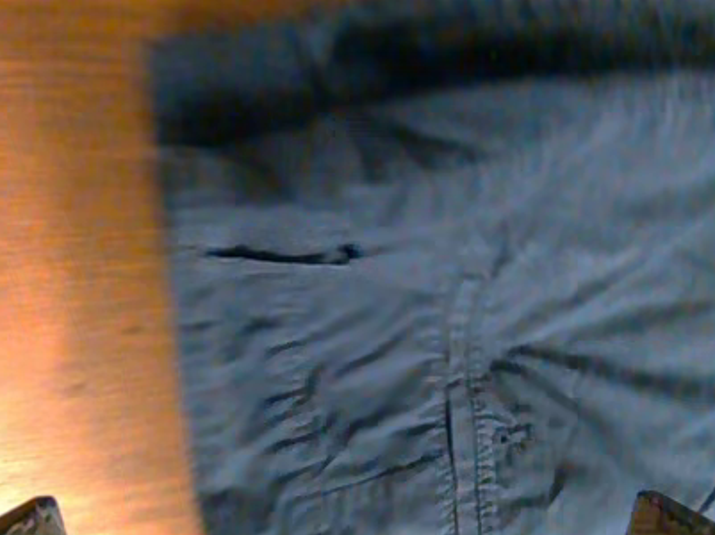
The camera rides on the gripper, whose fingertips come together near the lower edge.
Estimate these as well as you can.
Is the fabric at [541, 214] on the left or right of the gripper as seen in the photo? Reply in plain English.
To center on the fabric, the arm must translate right.

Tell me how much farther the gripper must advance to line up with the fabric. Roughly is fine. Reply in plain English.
In the pointing direction, the distance still to close between the jaws and the fabric is 142 millimetres.

